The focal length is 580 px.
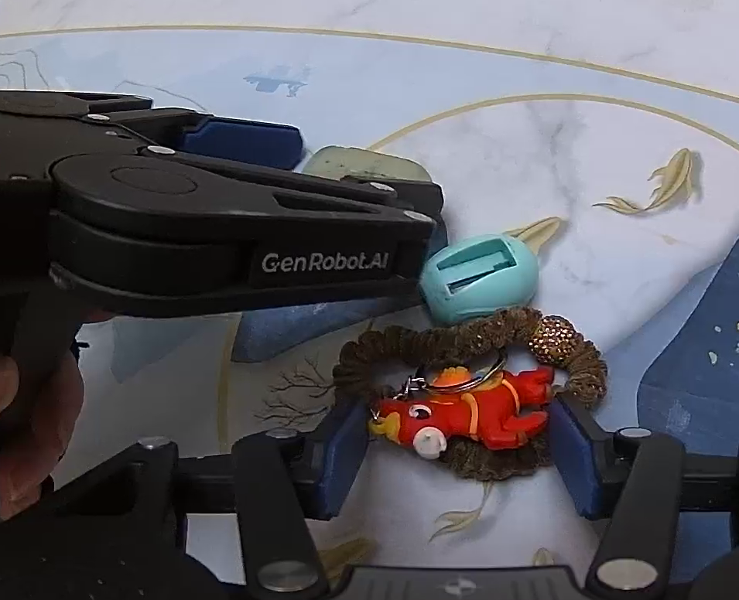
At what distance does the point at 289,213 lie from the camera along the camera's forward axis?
0.11 m

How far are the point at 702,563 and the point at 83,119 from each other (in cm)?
22.0

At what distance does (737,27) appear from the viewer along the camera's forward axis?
0.766 feet

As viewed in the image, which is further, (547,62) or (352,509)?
(547,62)

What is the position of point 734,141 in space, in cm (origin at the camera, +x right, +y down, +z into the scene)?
(15.3, -6.7, 20.4)

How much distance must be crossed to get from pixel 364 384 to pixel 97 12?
1.177 ft

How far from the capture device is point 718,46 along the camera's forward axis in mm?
229

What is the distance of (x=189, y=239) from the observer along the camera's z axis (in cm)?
9.5

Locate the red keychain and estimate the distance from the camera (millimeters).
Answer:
(464, 410), 141 millimeters

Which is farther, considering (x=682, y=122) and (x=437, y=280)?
(x=682, y=122)

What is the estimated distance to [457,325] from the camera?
7.06 inches

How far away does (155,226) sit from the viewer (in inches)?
3.55

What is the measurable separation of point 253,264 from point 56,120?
8.4cm

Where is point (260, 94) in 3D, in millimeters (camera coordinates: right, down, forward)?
(-56, -99, 269)

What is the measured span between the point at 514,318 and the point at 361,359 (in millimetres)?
50

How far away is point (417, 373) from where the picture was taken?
0.593 ft

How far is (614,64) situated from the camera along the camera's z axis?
0.770 ft

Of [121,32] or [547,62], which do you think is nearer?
[547,62]
